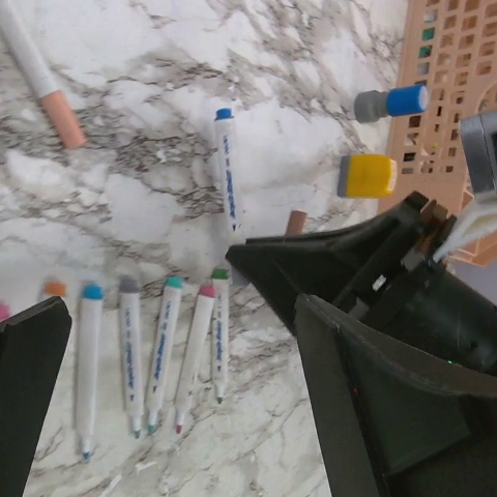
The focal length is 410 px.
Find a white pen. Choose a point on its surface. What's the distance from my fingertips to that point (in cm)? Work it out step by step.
Where the fingertips would meet: pixel (180, 304), depth ~ 14.9 cm
White pen: pixel (202, 316), depth ~ 30.5 cm
Ahead = object depth - fingertip depth = 30.5 - 14.9 = 15.6 cm
Right of the fingertips ~ 0.9 cm
Down from the fingertips ~ 2.8 cm
Total distance = sqrt(ahead**2 + right**2 + down**2) = sqrt(15.6**2 + 0.9**2 + 2.8**2) = 15.9 cm
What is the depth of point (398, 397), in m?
0.07
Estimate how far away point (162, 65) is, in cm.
26.8
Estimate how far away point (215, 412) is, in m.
0.34
